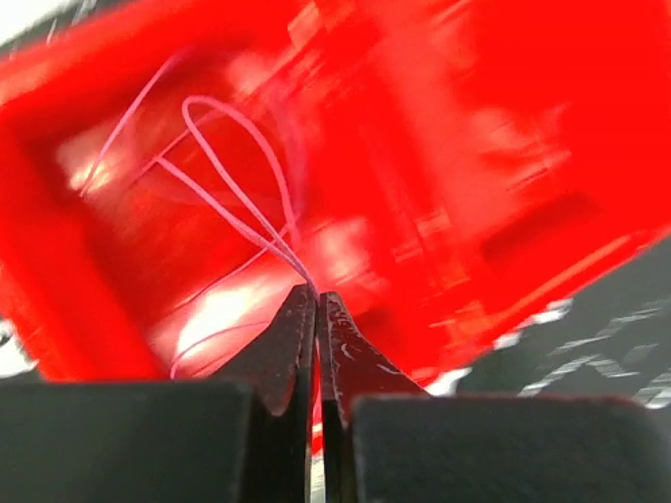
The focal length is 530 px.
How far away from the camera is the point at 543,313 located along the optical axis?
290 mm

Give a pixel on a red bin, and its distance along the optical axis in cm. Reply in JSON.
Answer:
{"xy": [96, 273], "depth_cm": 21.2}

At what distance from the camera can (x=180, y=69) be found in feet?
0.691

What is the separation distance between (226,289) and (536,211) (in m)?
0.162

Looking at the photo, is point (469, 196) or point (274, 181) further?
point (469, 196)

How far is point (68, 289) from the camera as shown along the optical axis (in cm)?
17.1

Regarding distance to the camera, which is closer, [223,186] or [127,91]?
[127,91]

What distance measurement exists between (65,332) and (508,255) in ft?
0.651

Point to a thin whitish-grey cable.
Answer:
(231, 170)

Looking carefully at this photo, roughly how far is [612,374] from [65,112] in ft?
1.026

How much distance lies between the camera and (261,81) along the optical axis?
22.1 centimetres

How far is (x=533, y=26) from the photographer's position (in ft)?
0.780

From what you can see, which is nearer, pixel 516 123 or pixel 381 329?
pixel 381 329

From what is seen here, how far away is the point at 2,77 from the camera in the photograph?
13.4cm

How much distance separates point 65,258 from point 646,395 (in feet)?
1.074

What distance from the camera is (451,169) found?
25.7 centimetres

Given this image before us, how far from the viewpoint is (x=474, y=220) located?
0.870 feet

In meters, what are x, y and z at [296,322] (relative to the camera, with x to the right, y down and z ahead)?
(-0.008, 0.015, 0.113)

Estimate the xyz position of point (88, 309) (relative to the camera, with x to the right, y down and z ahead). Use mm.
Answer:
(-86, 20, 181)
